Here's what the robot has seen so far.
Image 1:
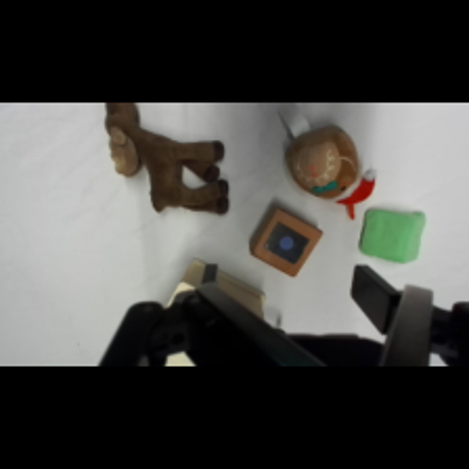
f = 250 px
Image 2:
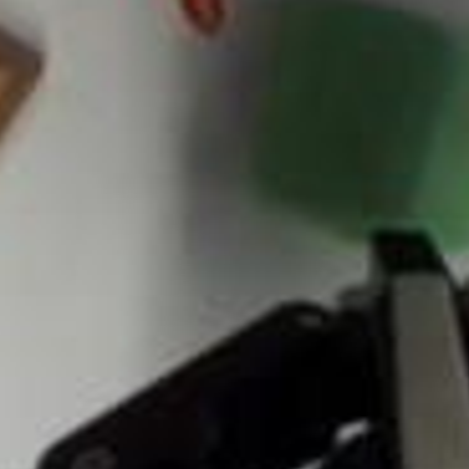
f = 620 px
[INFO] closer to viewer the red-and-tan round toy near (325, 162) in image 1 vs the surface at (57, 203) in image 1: the red-and-tan round toy near (325, 162) in image 1
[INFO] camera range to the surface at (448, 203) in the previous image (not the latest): 0.43 m
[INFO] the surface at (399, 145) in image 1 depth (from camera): 0.41 m
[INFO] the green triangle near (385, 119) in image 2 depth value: 0.19 m
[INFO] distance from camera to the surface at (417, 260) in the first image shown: 0.46 m
